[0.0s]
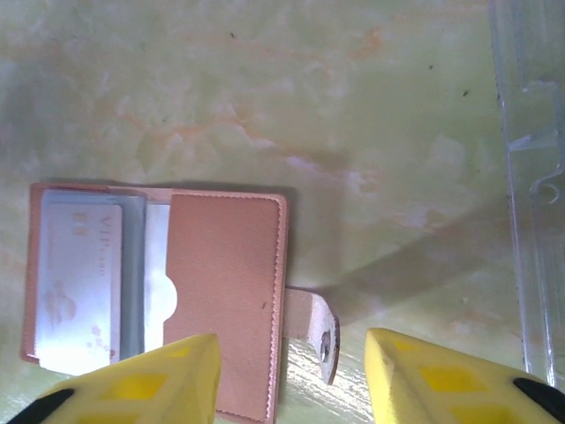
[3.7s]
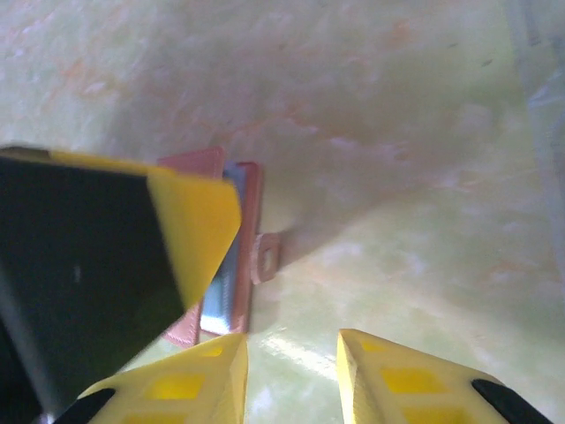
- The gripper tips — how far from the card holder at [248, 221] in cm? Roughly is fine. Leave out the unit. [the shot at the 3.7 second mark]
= 11
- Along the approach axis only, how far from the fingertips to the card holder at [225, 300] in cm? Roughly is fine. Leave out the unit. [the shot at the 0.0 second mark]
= 6
